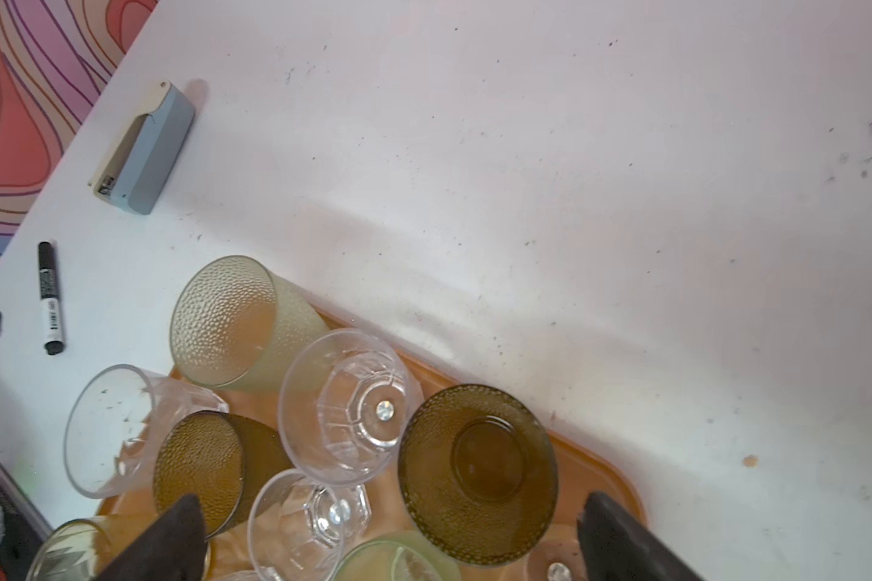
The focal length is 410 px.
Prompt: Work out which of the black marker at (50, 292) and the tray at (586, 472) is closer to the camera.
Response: the tray

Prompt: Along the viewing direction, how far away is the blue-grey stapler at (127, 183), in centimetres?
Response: ~45.2 cm

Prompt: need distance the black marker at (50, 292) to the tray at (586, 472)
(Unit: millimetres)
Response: ~568 mm

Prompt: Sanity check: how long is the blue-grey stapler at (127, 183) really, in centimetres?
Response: ~14.1 cm

